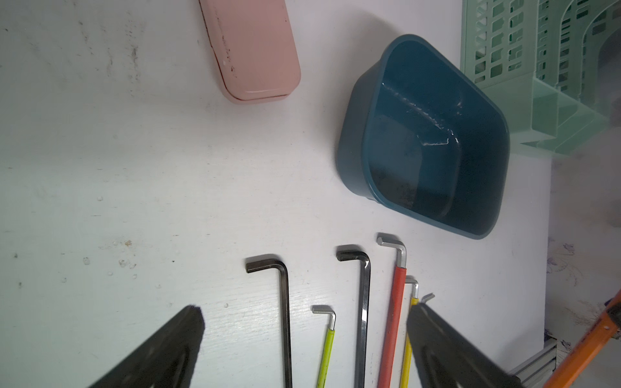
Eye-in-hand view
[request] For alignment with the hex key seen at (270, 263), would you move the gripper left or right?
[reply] Left for the hex key seen at (270, 263).
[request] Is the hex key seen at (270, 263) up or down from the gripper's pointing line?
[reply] Move down.
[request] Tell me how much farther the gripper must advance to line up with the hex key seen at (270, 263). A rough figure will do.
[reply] Roughly 4 inches ahead of the tips.
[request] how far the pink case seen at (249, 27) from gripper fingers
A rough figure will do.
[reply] approx 8 inches
